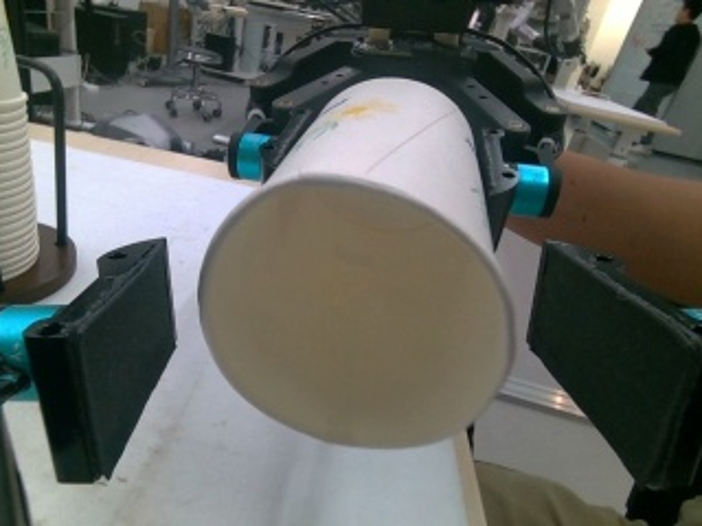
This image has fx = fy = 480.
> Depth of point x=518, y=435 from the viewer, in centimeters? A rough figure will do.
Approx. 116 cm.
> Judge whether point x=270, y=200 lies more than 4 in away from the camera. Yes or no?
No.
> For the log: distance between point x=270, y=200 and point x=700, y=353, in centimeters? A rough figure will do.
Approx. 7 cm.
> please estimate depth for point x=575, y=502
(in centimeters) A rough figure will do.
Approx. 34 cm.
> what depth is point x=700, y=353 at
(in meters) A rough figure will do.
Approx. 0.07 m.
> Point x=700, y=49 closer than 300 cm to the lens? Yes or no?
No.
